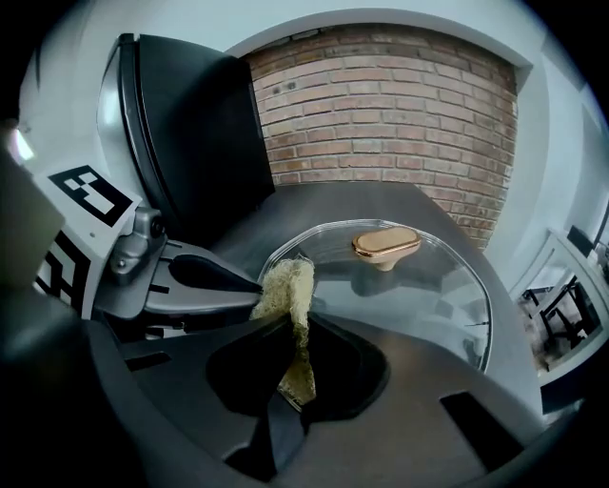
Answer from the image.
[request] Report the depth value at the surface at (323,254). (in mm) Roughly is fine.
[reply] approximately 227 millimetres
[request] Report the depth value at the surface at (332,114). (in mm) Roughly is fine.
[reply] approximately 461 millimetres
[request] Report the depth value at the surface at (433,290). (in mm) Roughly is fine.
[reply] approximately 136 millimetres
[request] Report the depth value at the surface at (339,293). (in mm) Roughly is fine.
[reply] approximately 164 millimetres
[request] Report the depth value at the surface at (280,236). (in mm) Roughly is fine.
[reply] approximately 296 millimetres
[request] Report the depth value at the surface at (254,246). (in mm) Roughly is fine.
[reply] approximately 281 millimetres
[request] How far away does the surface at (340,159) sit from the point where this was shot? (in mm) Roughly is fine.
[reply] approximately 560 millimetres
[request] Give an estimate of the distance between the surface at (332,114) and the surface at (254,246). (in mm) Roughly is fine.
[reply] approximately 588 millimetres
